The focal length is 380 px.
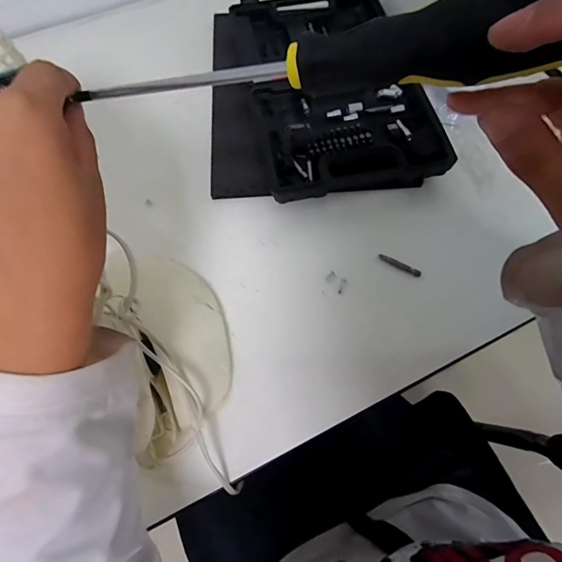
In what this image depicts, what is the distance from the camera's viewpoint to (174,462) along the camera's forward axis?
331 millimetres

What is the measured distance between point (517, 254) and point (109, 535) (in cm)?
30.6

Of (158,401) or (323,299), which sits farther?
(323,299)

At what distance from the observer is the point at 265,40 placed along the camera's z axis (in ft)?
1.710

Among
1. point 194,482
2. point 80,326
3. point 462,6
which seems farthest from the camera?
point 194,482

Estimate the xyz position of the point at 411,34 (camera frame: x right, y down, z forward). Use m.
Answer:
(0.047, -0.089, 0.139)

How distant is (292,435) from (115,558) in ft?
0.573

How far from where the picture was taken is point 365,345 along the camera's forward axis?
380 mm

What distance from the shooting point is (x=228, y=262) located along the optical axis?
16.48 inches

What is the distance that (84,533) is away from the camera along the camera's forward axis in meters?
0.190

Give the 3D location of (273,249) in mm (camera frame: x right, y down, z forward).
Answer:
(-9, -35, 423)

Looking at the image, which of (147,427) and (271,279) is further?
(271,279)

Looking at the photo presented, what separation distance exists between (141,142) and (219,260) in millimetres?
204

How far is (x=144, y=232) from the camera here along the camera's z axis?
426 millimetres

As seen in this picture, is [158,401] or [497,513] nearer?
[158,401]

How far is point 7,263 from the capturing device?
0.149 meters

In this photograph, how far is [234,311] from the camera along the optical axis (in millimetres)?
394

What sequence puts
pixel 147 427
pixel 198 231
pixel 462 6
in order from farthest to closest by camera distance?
1. pixel 198 231
2. pixel 147 427
3. pixel 462 6

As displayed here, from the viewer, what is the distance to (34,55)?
1.904 feet

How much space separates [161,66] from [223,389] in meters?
0.588

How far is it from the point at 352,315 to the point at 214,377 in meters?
0.151

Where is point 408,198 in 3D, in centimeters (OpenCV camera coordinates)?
(13.9, -9.0, 41.9)

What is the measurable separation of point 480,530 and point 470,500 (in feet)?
0.121
